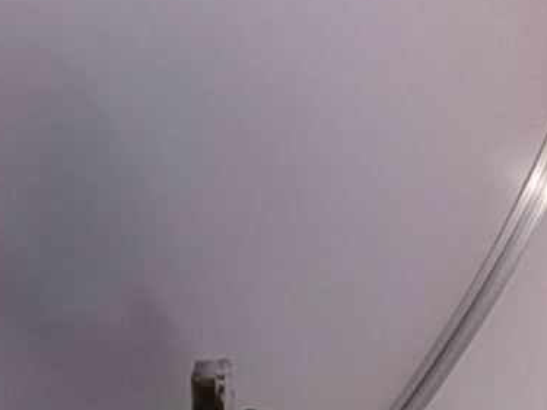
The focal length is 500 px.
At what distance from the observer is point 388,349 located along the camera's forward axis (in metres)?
0.45

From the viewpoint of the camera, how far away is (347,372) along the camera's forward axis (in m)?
0.42

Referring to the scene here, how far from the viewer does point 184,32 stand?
20.5 cm

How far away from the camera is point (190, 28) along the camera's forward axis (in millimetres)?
206

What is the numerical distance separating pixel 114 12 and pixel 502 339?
0.52 meters

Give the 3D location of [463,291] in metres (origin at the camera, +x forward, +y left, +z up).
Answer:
(0.500, -0.202, -0.091)

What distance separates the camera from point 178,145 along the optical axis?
22.9 cm

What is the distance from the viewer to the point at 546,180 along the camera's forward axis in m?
0.49

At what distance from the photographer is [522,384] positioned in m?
0.49

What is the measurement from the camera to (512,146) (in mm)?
435

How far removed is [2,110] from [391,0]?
0.21m

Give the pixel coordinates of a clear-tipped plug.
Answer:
[212,385]

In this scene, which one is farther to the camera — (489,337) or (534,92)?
(489,337)

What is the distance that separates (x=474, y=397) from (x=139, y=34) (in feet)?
1.71

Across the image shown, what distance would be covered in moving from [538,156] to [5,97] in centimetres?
49.4

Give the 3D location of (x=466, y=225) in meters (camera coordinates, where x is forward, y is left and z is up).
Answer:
(0.440, -0.179, -0.020)
